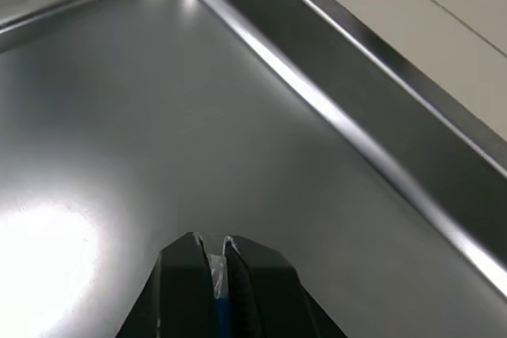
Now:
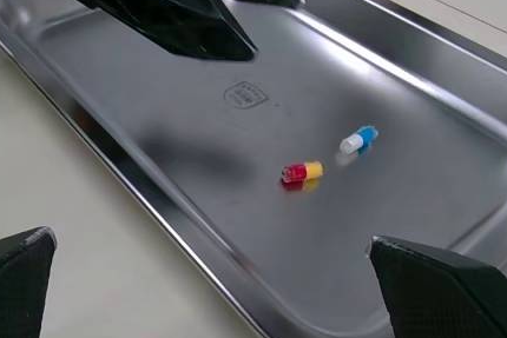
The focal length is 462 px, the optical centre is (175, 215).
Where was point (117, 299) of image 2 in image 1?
out of view
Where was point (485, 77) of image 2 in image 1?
out of view
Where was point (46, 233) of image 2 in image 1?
on the gripper
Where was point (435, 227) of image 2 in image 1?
out of view
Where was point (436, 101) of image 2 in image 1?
[475, 277]
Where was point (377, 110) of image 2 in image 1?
[386, 292]
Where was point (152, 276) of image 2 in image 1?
out of view
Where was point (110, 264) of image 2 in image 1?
out of view
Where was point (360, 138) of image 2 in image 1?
out of view
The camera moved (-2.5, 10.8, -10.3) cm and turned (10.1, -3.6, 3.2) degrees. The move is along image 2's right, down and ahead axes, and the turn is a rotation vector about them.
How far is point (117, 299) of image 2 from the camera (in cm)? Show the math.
Match in image 1: out of view, so can't triangulate
Depth ≈ 17.6 cm
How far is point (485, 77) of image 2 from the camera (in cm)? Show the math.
Match in image 1: out of view, so can't triangulate
Depth ≈ 24.0 cm
